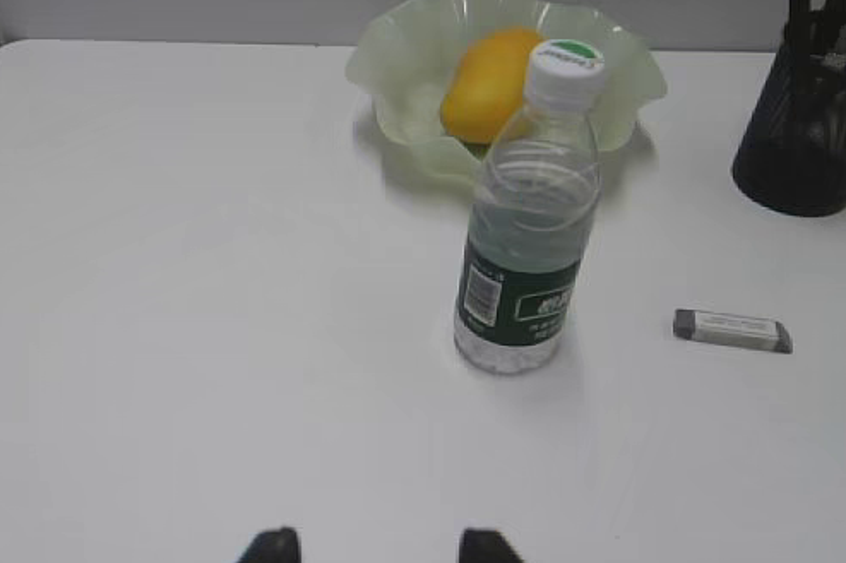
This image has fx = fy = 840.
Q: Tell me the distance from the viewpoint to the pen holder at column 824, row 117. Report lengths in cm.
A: Looks like 49.9 cm.
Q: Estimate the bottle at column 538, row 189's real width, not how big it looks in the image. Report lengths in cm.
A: Around 5.3 cm, I'd say.
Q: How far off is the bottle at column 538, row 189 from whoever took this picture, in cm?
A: It's 37.5 cm away.
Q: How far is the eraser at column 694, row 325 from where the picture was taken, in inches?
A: 18.5 in, roughly.
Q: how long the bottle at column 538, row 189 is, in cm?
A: Around 17.2 cm, longest side.
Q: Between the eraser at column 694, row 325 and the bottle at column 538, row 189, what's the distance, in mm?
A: 154 mm or so.
